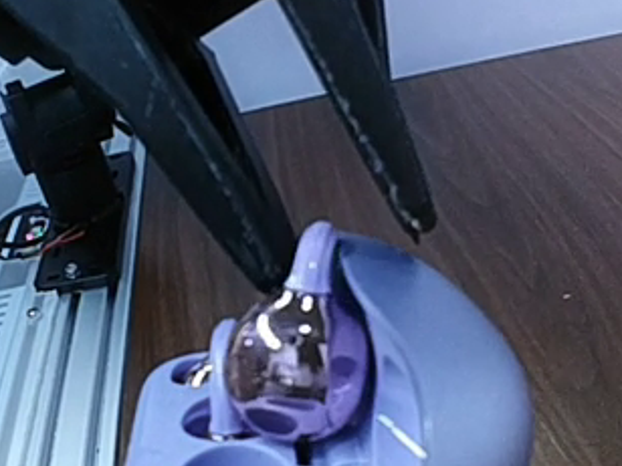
Q: how far away is the earbud located at (x=279, y=366) from the open case located at (x=455, y=434)
Reply in plain English.
A: They're about 2.2 cm apart.
Q: Taking depth into account, what's the distance between the point at (x=73, y=35) and the point at (x=346, y=172)? Reply in plain English.
A: They're about 49.7 cm apart.
Q: Which is more close to camera, the point at (x=73, y=35) or the point at (x=576, y=43)? Reply in plain English.
A: The point at (x=73, y=35) is nearer the lens.
Q: between the point at (x=346, y=172) and the earbud located at (x=279, y=366) which is further from camera
Reply in plain English.
A: The point at (x=346, y=172).
Q: Say how far the point at (x=71, y=89) is from the point at (x=198, y=176). Reply in plain English.
A: Estimated: 44.1 cm.
Q: Which one is closer to the lens, the point at (x=71, y=89) or the open case located at (x=455, y=434), in this image? Reply in plain English.
A: It looks like the open case located at (x=455, y=434) is nearer.
